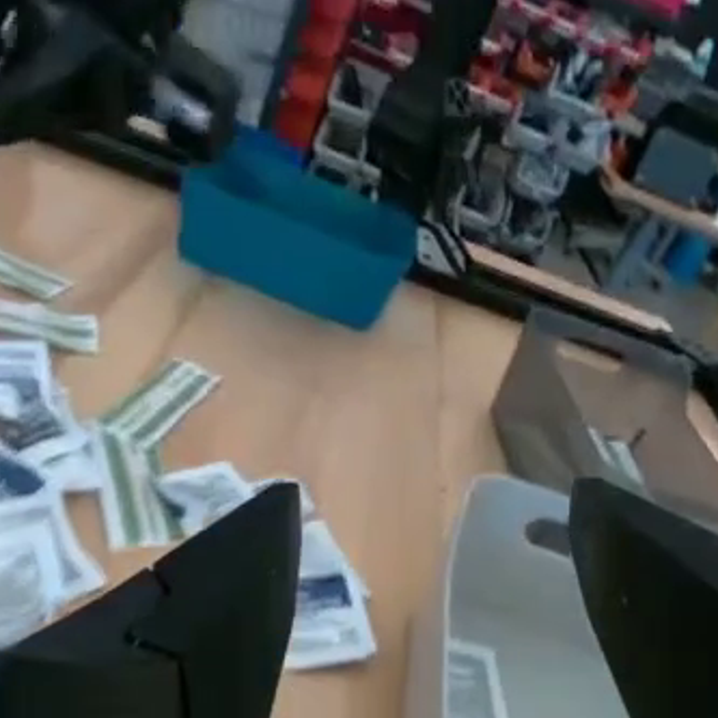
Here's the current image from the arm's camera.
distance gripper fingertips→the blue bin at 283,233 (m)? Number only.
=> 0.444
